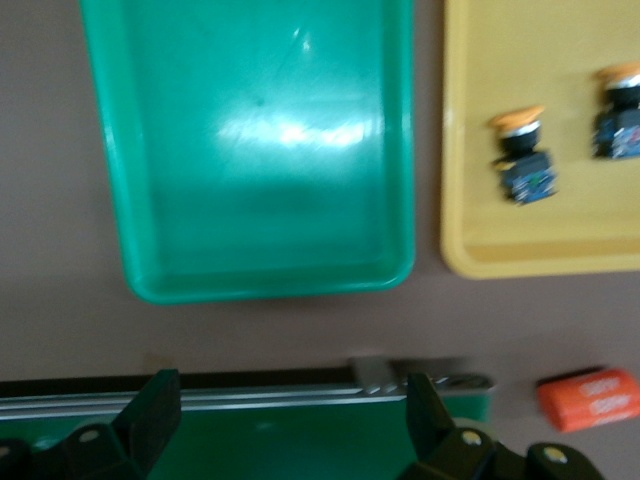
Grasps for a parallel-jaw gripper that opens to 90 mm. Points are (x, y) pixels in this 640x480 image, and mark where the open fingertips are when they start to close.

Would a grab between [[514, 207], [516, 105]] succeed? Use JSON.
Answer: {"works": true}

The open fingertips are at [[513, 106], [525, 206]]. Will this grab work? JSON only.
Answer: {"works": true}

